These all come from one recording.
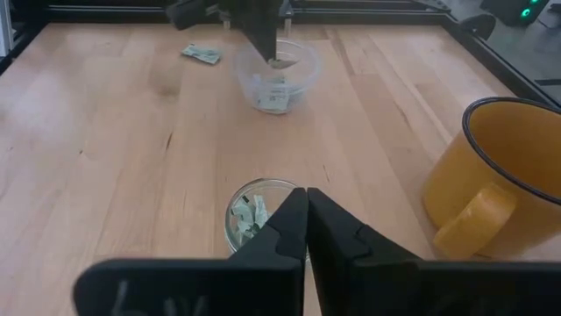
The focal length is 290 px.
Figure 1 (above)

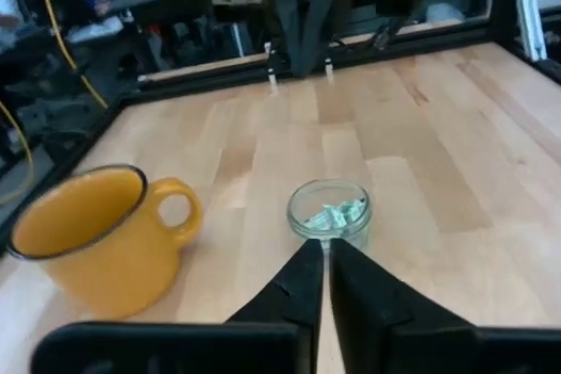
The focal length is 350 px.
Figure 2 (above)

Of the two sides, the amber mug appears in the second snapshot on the left.
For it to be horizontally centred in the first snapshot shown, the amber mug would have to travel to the left.
